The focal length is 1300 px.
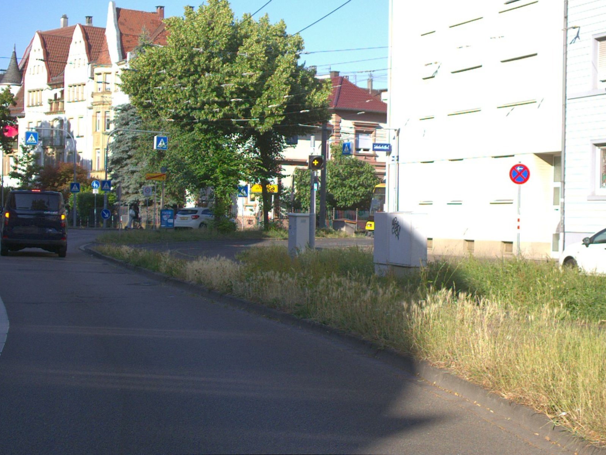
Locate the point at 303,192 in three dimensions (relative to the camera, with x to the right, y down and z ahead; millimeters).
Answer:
(18, -1960, 72946)

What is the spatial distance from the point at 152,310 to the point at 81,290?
5.04m

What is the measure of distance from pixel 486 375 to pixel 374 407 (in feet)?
3.39

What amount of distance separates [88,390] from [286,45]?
58.6 metres

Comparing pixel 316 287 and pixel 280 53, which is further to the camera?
pixel 280 53

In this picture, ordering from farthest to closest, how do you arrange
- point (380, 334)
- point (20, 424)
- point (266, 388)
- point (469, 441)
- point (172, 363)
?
point (380, 334), point (172, 363), point (266, 388), point (20, 424), point (469, 441)

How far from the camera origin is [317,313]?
1640cm

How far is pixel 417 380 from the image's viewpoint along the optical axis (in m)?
11.5

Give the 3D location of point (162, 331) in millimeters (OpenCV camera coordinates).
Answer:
(-1725, 1269, 15870)

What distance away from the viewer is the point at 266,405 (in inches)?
396

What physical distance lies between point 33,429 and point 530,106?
32.7m

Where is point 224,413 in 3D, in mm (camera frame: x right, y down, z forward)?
(-587, 1364, 9616)

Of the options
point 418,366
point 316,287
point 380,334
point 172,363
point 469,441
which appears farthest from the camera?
point 316,287

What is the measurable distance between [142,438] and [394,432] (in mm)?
1710

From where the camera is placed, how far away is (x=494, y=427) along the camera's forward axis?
351 inches

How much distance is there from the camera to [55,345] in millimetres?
14275

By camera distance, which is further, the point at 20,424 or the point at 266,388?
the point at 266,388

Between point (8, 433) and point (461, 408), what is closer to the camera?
point (8, 433)

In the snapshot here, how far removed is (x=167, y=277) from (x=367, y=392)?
18.1 meters

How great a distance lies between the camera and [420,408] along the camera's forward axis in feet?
32.0

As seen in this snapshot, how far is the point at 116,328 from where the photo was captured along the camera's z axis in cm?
1644

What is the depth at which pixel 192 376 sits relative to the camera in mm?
11689

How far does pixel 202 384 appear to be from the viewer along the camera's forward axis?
1120 centimetres
